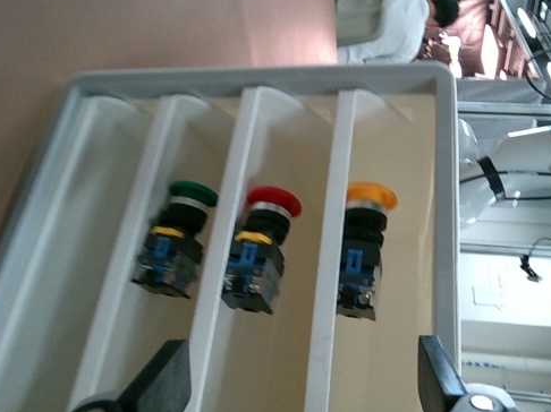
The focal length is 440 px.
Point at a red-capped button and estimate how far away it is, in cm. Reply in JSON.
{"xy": [273, 195], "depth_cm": 29.1}
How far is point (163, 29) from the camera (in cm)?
45.9
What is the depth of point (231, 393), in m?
0.255
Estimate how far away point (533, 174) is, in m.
0.766
